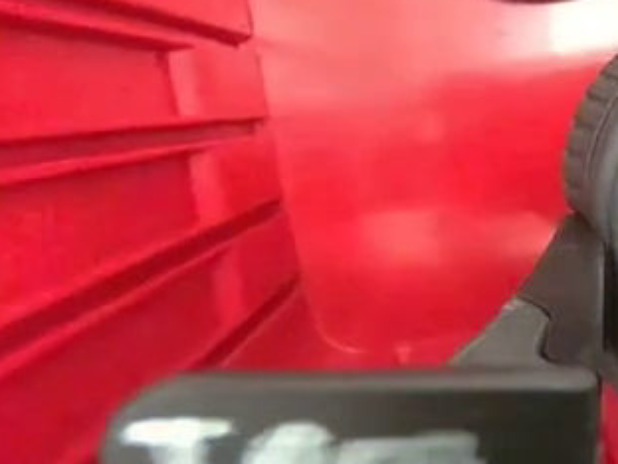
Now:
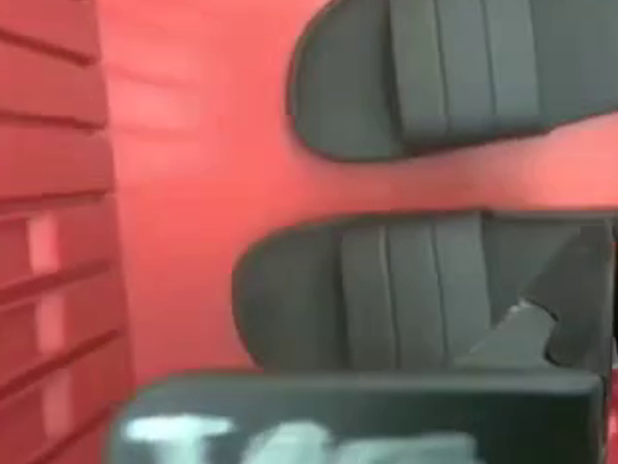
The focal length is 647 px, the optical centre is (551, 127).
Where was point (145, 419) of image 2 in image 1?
on the gripper
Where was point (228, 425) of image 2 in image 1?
on the gripper
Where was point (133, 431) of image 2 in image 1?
on the gripper
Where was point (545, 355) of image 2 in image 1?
on the gripper
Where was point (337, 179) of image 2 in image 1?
[520, 15]
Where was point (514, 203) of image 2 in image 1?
out of view
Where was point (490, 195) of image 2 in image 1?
out of view
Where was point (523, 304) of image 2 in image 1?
on the gripper
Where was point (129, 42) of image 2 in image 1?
out of view
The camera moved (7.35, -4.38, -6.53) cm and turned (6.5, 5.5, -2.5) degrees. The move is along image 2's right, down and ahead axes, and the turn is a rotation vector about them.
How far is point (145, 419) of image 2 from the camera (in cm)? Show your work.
In image 1: it moves with the camera, so can't triangulate
Depth ~ 3.6 cm
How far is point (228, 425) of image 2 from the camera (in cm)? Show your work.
In image 1: it moves with the camera, so can't triangulate
Depth ~ 3.6 cm
